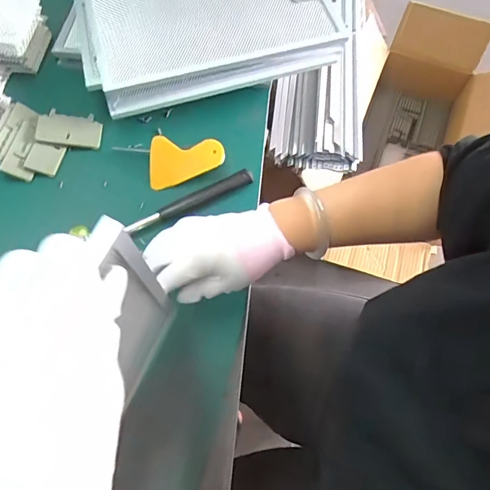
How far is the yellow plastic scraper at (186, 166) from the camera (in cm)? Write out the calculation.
Edge pixels: (149, 159), (225, 159)
Real span ≈ 10.3 cm
Span in the image = 225 - 149 = 76 px
Focal length ≈ 420 px
Distance from the camera = focal length × real span / span in the image = 420 × 10.3 / 76 = 56.9 cm
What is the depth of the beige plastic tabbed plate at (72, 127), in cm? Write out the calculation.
Edge pixels: (36, 124), (102, 135)
Real span ≈ 9.5 cm
Span in the image = √((102 - 36)² + (135 - 124)²) = 67 px
Distance from the camera = focal length × real span / span in the image = 420 × 9.5 / 67 = 59.6 cm
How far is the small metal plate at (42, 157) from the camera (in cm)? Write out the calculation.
Edge pixels: (28, 152), (60, 164)
Real span ≈ 4.7 cm
Span in the image = √((60 - 28)² + (164 - 152)²) = 34 px
Distance from the camera = focal length × real span / span in the image = 420 × 4.7 / 34 = 58.1 cm
